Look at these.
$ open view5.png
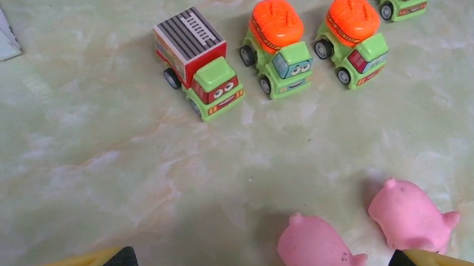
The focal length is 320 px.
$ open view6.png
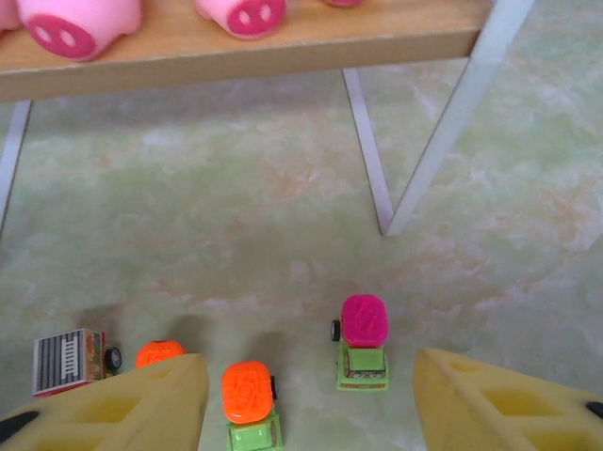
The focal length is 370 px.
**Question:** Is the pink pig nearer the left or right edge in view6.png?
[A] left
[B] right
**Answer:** [A]

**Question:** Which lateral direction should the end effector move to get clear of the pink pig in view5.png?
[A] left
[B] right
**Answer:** [A]

